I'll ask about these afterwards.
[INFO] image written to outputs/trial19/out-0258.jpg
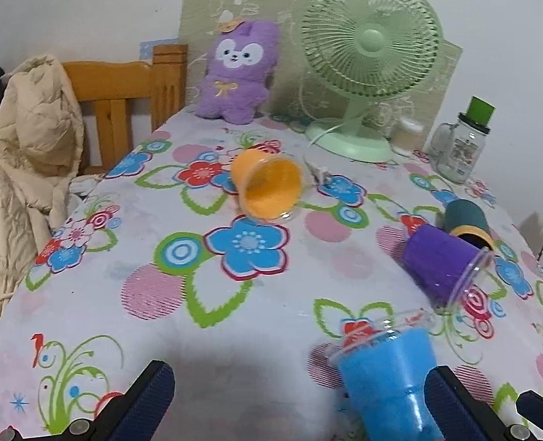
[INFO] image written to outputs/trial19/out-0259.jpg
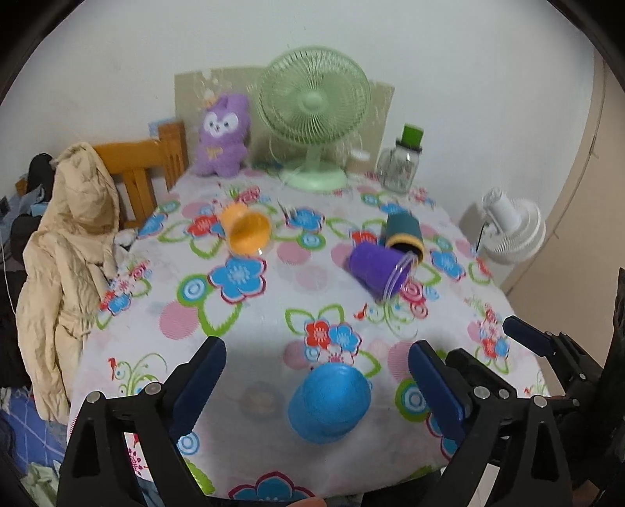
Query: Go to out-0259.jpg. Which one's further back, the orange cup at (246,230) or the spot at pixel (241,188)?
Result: The spot at pixel (241,188), by depth.
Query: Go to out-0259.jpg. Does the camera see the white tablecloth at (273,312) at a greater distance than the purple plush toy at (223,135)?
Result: no
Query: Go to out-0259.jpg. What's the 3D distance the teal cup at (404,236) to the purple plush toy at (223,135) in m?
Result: 0.461 m
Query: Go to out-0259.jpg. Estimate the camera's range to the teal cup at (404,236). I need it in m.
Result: It's 0.350 m away.
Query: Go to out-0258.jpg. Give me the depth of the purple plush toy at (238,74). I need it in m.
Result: 0.511 m or so.
